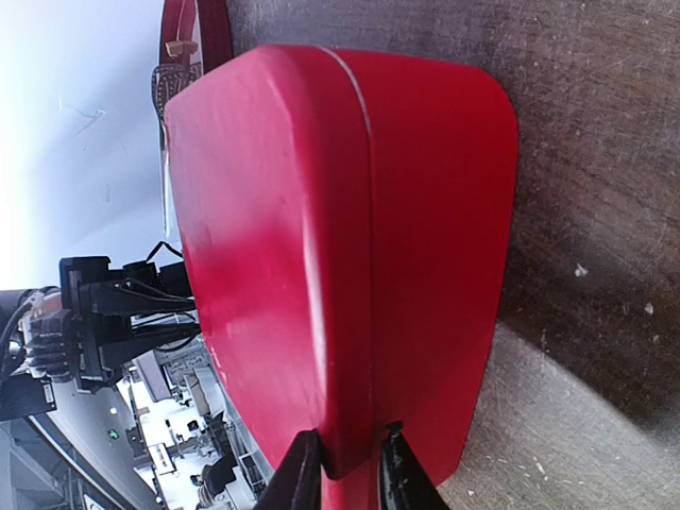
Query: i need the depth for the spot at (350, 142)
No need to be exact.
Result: 0.06 metres
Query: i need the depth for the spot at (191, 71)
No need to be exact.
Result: 0.35 metres
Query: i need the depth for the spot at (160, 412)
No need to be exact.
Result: 3.36 metres
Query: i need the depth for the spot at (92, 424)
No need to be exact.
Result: 3.50 metres
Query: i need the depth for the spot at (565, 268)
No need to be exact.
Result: 0.08 metres
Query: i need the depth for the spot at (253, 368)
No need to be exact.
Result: 0.13 metres
